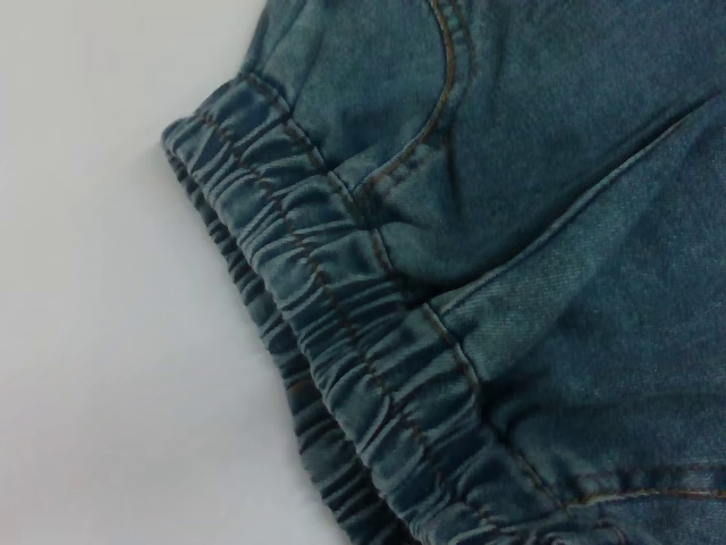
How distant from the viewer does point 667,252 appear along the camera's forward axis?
235 mm

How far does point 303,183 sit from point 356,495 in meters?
0.113

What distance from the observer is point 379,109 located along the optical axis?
0.851 ft

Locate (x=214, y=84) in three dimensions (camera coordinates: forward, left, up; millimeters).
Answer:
(281, 57, 78)

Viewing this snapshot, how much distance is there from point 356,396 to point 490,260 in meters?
0.067

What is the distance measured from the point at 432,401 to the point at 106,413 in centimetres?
12.3

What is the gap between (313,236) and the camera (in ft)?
0.809

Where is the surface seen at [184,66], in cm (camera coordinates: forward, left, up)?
(28.5, 7.0, 8.6)

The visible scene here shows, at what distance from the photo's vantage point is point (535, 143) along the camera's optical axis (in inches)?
9.89

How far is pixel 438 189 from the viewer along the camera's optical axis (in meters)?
0.252

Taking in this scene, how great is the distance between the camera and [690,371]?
0.227 meters

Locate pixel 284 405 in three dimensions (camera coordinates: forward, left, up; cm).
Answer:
(25.1, 2.6, -4.7)

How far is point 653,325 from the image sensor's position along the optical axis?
0.757ft

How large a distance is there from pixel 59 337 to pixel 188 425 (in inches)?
2.46

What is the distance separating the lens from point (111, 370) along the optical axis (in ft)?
0.860

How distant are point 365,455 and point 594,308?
9.1 centimetres

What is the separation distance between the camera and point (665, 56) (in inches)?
9.93

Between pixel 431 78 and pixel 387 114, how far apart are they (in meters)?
0.021

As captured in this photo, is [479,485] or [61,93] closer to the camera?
[479,485]
